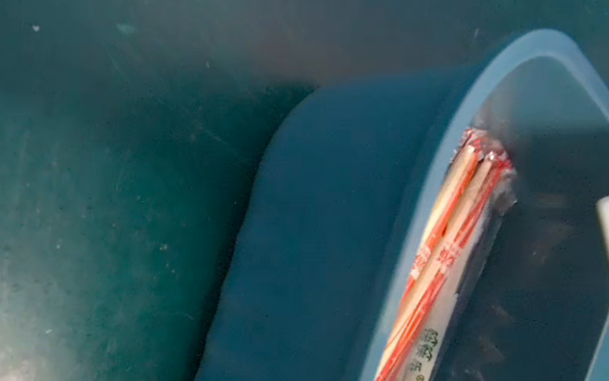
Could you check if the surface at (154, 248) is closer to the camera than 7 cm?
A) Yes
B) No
B
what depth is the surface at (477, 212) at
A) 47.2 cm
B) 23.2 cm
B
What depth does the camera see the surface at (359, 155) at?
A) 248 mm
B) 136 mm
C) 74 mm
B
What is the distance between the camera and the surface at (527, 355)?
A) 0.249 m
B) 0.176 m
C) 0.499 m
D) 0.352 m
A
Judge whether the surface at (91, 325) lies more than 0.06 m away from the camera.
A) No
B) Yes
B
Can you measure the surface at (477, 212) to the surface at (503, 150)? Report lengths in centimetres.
2.5 cm
